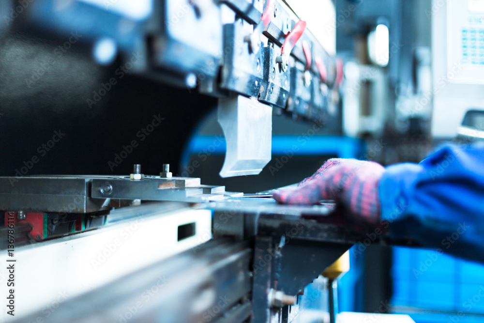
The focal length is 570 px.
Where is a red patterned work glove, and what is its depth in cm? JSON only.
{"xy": [340, 187], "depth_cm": 84.6}
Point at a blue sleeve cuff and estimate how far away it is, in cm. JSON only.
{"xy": [397, 190], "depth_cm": 78.7}
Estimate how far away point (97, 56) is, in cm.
138.4
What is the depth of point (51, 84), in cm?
128.2
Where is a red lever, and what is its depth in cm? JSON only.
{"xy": [293, 38], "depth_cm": 114.2}
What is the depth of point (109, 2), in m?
1.076
